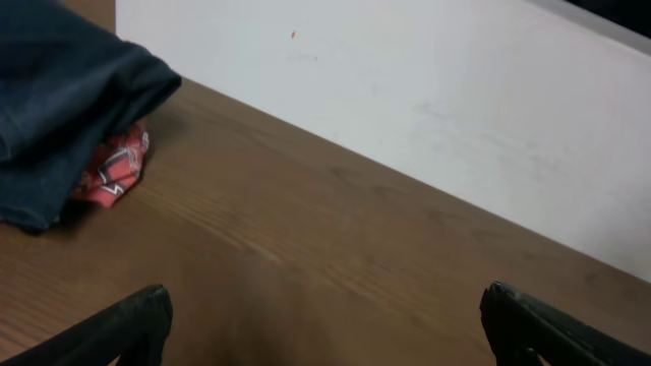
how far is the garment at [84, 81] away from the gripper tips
Approximately 0.341 m.
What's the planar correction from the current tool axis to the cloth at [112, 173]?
You'd move 0.249 m left and 0.084 m down.
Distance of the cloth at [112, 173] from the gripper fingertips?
It's 0.379 m.
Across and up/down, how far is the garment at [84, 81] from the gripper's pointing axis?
You'd move 0.231 m left and 0.023 m up.
